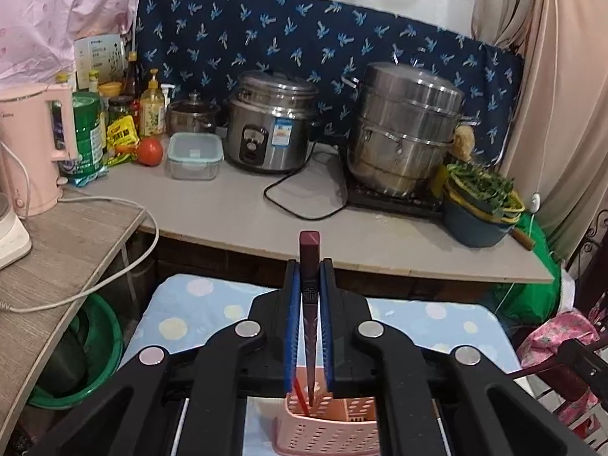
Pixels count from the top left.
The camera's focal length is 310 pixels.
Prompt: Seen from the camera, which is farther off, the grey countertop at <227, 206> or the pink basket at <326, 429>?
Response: the grey countertop

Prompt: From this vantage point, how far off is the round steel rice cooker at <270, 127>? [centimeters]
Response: roughly 79.7 cm

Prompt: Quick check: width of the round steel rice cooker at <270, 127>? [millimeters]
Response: roughly 224 mm

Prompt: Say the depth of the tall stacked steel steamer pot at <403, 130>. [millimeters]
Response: roughly 722 mm

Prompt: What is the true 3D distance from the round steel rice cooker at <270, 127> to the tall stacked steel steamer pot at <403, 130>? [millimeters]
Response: roughly 336 mm

